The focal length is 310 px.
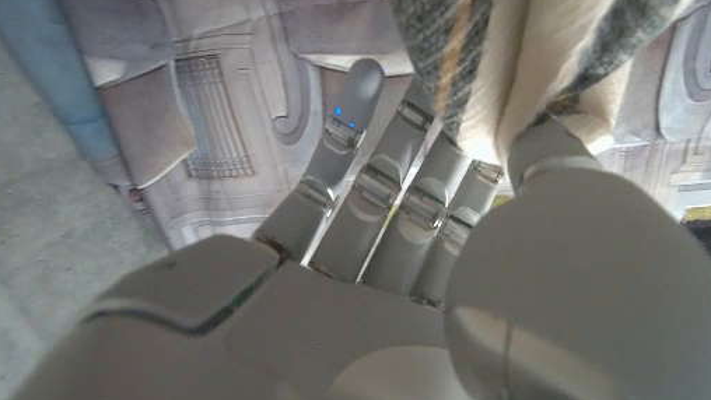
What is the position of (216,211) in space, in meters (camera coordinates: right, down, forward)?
(-0.266, 0.023, 0.648)

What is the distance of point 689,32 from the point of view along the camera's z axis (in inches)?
14.74

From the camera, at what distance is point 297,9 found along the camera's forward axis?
18.21 inches

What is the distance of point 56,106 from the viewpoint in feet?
1.790

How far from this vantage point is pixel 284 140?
0.553 metres

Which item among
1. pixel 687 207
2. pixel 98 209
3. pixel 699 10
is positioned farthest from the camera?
pixel 98 209

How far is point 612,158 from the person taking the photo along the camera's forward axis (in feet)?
1.539

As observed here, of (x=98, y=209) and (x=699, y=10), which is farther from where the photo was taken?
(x=98, y=209)

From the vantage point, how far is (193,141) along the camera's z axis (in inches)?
23.56

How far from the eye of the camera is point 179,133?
597mm

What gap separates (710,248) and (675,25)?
375 mm

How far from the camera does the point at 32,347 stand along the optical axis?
1.745 ft

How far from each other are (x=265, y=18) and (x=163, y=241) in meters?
0.464

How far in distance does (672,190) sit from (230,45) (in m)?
0.754

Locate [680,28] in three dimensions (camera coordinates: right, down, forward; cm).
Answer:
(44.0, -21.5, 37.4)

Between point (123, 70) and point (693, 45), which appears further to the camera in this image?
point (123, 70)

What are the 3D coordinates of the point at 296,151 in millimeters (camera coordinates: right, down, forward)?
(-99, -76, 558)

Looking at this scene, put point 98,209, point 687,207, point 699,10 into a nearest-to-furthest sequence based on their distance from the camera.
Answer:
point 699,10, point 687,207, point 98,209

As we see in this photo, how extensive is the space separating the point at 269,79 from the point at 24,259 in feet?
1.433

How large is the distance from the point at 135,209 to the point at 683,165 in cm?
98.7

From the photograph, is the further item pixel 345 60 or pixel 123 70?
pixel 123 70

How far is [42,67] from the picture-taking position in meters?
0.514

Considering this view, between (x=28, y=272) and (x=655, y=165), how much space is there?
0.997 m
